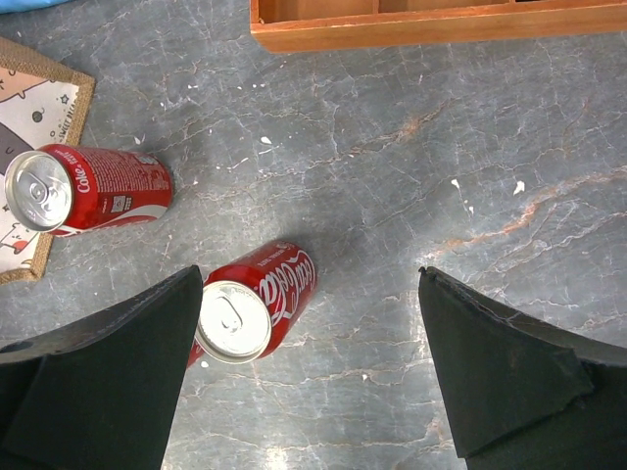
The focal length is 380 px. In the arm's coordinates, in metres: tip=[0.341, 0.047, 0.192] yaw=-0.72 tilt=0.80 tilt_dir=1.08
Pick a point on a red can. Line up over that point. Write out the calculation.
Red can: at (258, 294)
Where the gripper would land: (357, 232)
Gap right in the picture: about -0.047 m
Gap up in the picture: about -0.027 m
Picture right, in the arm's axes = (cos(yaw), sin(yaw)) = (cos(-0.72), sin(-0.72)) = (0.752, -0.659)
Picture up, in the arm's axes = (-sin(yaw), cos(yaw)) = (0.659, 0.752)
Move = gap right * picture right + gap up * picture up = -0.047 * (0.752, -0.659) + (-0.027) * (0.659, 0.752) = (-0.053, 0.011) m
Goal = tip + move = (0.341, 0.047) + (-0.053, 0.011) = (0.288, 0.058) m
Length of the move = sqrt((-0.053)^2 + 0.011^2) = 0.054 m
Lined up to begin with (within 0.02 m)? 0.054 >= 0.02, so no
